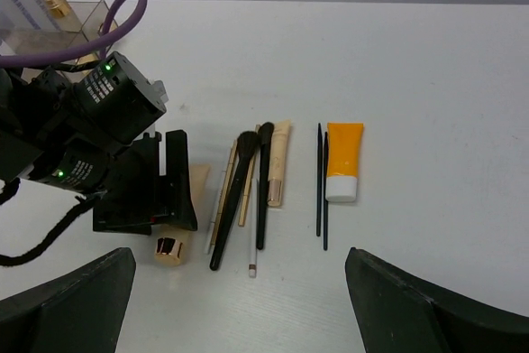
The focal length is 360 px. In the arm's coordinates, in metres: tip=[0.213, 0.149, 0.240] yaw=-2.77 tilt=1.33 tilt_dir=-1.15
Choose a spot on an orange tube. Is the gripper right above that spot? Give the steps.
Orange tube: at (344, 157)
Spot straight below the gripper: (287, 333)
Offset right in the image: about 0.082 m
Offset up in the image: about 0.196 m
Image right, in the arm's axes = (cos(yaw), sin(yaw)) = (cos(-2.77), sin(-2.77)) = (-0.932, -0.363)
Image up, in the arm's axes = (-sin(yaw), cos(yaw)) = (0.363, -0.932)
Move = offset right * image right + offset up * image up = 0.082 * (-0.932, -0.363) + 0.196 * (0.363, -0.932) = (-0.005, -0.212) m
New position = tip + move = (0.213, 0.149) + (-0.005, -0.212) = (0.208, -0.063) m
Length of the move = sqrt((-0.005)^2 + (-0.212)^2) = 0.212 m
Lined up (within 0.02 m)? 0.212 >= 0.02, so no
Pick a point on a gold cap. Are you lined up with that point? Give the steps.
Gold cap: at (170, 248)
Spot straight below the gripper: (287, 333)
Offset right in the image: about -0.122 m
Offset up in the image: about 0.089 m
Image right, in the arm's axes = (cos(yaw), sin(yaw)) = (cos(-2.77), sin(-2.77)) = (-0.932, -0.363)
Image up, in the arm's axes = (-sin(yaw), cos(yaw)) = (0.363, -0.932)
Move = offset right * image right + offset up * image up = -0.122 * (-0.932, -0.363) + 0.089 * (0.363, -0.932) = (0.146, -0.039) m
New position = tip + move = (0.213, 0.149) + (0.146, -0.039) = (0.359, 0.110) m
Length of the move = sqrt(0.146^2 + (-0.039)^2) = 0.151 m
Lined up (within 0.02 m)? 0.151 >= 0.02, so no
